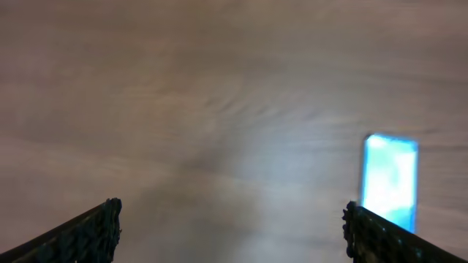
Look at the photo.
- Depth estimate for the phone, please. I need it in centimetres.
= 35.3
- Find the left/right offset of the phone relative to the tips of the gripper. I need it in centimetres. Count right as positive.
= +23.2
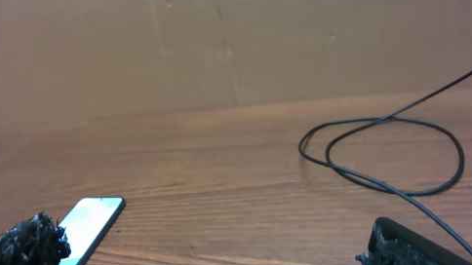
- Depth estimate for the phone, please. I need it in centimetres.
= 39.8
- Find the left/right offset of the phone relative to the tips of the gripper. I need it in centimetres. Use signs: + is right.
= -16.7
